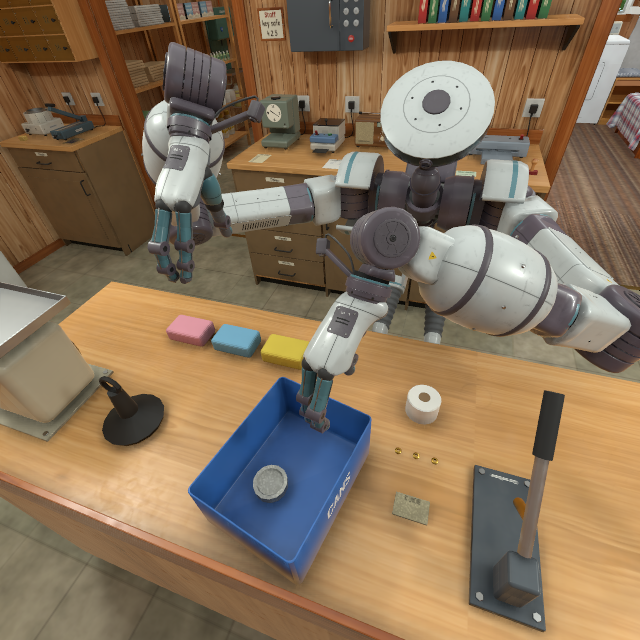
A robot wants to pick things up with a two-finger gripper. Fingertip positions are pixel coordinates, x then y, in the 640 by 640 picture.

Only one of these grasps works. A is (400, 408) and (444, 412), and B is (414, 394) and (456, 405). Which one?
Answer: A

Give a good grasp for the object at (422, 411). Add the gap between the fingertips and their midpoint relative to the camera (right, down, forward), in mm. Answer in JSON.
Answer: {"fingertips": [[401, 400], [443, 412]], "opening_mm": 88, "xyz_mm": [216, 182, 771]}

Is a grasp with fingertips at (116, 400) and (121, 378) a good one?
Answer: Yes

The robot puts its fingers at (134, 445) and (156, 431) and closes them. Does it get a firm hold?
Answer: No

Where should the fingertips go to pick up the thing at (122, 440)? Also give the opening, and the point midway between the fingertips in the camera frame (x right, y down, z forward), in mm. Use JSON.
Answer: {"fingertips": [[102, 394], [123, 381]], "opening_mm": 42, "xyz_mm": [-410, 135, 724]}

